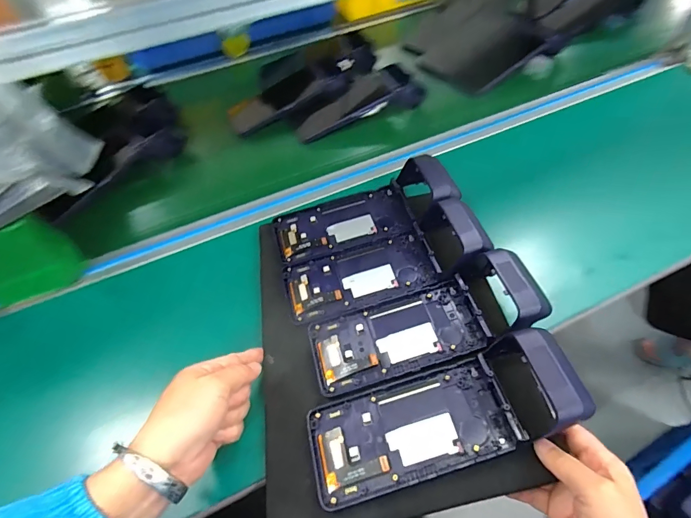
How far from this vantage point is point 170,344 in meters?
0.571

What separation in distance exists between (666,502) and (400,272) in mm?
594

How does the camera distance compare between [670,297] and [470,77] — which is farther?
[670,297]

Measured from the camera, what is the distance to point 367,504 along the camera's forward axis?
304 mm

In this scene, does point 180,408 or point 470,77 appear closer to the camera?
point 180,408

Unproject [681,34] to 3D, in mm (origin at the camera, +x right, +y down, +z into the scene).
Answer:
(580, -387, 630)

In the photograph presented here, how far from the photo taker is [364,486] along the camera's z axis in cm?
30.8

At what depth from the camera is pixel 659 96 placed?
0.622m

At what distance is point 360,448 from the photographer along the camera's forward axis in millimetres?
325

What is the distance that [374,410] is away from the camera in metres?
0.343

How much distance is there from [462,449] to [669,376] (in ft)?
3.563

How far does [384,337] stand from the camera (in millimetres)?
384

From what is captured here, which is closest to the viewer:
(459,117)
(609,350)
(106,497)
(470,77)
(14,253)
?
(106,497)

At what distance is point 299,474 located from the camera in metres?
0.328

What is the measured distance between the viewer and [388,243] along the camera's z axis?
0.455 metres

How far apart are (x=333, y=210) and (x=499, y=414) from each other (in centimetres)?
30.4

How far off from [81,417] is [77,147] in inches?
13.53

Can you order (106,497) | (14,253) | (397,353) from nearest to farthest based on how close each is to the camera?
(106,497)
(397,353)
(14,253)

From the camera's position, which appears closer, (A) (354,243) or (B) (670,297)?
(A) (354,243)

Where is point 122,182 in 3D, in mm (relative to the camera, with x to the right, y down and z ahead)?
(-319, -111, 592)

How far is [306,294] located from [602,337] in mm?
1047

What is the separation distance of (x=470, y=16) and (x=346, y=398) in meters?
0.939

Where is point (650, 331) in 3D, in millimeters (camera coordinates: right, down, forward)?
(846, 202, 1020)
